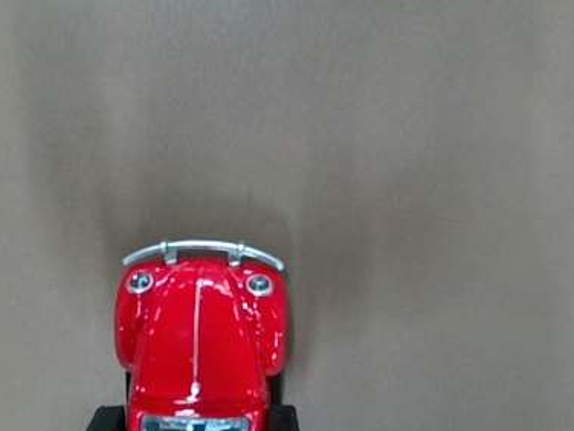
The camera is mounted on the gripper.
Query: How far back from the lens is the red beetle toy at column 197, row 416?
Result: Looks like 12.9 cm.
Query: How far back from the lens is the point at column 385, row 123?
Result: Looks like 15.9 cm.
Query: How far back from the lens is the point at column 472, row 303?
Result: Looks like 16.8 cm.
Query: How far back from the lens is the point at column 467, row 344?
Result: Looks like 17.0 cm.
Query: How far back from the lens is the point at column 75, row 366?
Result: Looks like 16.6 cm.
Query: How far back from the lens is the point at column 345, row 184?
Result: Looks like 16.1 cm.
